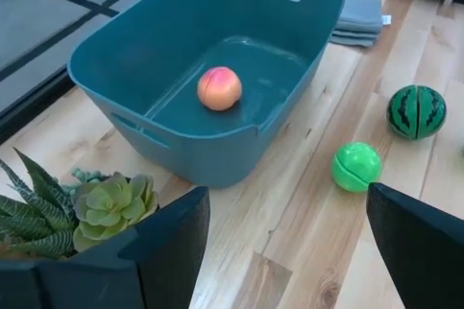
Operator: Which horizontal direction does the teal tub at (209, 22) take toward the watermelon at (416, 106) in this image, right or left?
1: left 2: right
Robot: 2
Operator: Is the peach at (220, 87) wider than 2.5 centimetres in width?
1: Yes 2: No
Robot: 1
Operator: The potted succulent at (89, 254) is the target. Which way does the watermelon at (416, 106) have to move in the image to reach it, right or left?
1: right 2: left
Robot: 2
